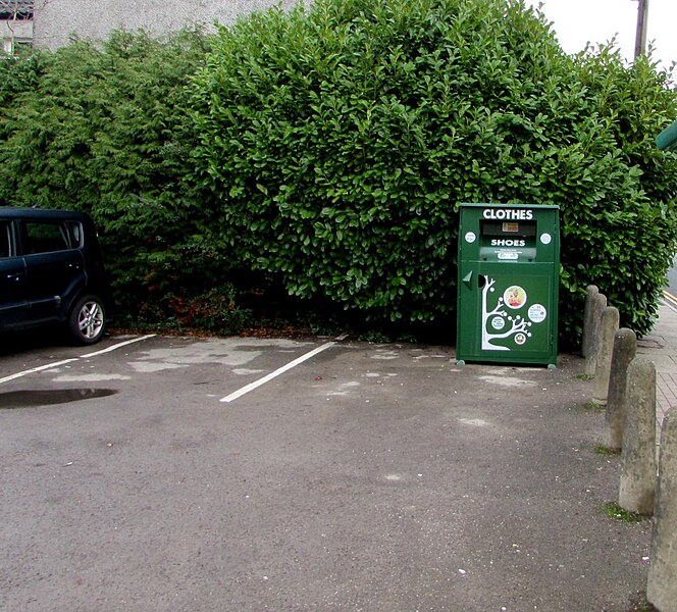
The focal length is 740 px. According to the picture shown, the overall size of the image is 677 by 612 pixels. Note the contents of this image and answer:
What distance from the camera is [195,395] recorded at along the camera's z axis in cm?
727

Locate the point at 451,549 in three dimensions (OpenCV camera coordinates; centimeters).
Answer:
(59, 128, 392)

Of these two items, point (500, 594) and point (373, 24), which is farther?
point (373, 24)

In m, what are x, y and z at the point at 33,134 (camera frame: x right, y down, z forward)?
(-4.48, -2.52, 10.92)

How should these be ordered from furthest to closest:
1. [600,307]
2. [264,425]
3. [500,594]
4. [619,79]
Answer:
[619,79] → [600,307] → [264,425] → [500,594]

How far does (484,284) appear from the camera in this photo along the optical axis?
330 inches

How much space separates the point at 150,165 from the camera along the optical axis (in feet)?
34.1

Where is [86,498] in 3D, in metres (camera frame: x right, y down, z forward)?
(-1.57, 1.20, 4.63)

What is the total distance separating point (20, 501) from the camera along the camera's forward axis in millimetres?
4574

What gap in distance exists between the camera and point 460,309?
850cm

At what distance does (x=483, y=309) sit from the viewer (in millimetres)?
8430

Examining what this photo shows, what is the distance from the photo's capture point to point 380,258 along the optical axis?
9.45m

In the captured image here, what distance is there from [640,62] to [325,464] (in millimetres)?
6960

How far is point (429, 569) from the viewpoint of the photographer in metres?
3.70

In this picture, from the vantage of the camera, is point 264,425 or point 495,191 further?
point 495,191

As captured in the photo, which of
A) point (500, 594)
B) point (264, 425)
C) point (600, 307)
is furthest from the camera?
point (600, 307)

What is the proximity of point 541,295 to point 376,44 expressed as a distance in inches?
147

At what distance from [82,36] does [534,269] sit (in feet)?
44.4

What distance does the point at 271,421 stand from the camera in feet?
20.7

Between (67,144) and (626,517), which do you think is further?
(67,144)

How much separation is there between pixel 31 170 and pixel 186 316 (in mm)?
3157

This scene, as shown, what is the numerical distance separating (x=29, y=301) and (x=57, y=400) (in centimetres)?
231

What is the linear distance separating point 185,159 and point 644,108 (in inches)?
236
